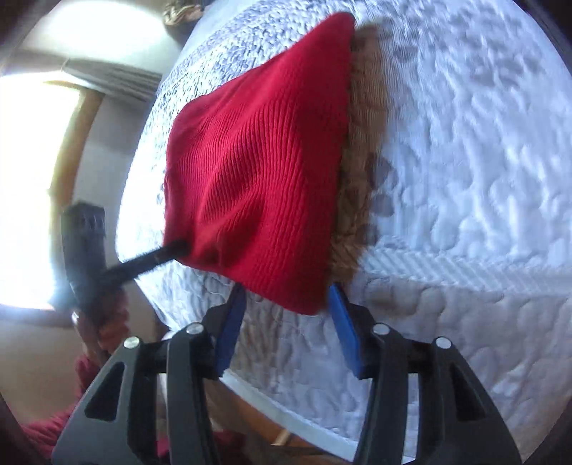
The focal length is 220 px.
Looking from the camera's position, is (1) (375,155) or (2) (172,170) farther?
(2) (172,170)

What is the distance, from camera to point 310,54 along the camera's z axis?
0.391 ft

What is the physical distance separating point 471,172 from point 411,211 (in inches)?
1.82

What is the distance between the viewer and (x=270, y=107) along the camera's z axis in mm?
129

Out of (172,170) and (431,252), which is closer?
(431,252)

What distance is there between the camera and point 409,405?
0.092m

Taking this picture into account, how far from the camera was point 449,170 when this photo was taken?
3.87 inches

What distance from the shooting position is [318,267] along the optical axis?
0.447 feet

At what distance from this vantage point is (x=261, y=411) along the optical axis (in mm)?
188

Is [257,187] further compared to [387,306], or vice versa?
[257,187]

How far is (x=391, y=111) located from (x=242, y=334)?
8.93 inches

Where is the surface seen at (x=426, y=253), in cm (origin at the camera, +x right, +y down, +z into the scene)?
(7.8, 1.0, 10.5)

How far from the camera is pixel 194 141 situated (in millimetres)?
228

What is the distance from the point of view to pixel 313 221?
13.1 cm

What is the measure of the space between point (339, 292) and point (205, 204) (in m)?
0.139

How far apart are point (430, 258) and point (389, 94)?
11.7cm

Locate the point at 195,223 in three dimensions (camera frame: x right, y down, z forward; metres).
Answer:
(-0.093, -0.012, 0.212)
